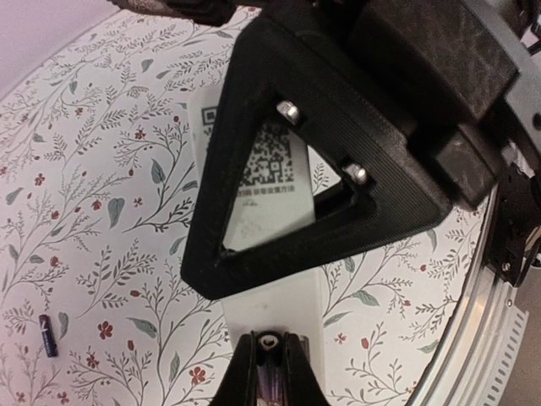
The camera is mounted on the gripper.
How far back is the spot at (90, 117) relative to the spot at (418, 227), as seen by the camera, in centimeters? Answer in JSON.
Answer: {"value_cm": 25.4}
Give me the depth of the spot at (260, 326). Answer in centimeters. Answer in JSON.
Answer: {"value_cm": 9.6}
Estimate the camera's range to the spot at (118, 64). Answer in centimeters. Answer in JSON.
Answer: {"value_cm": 36.1}
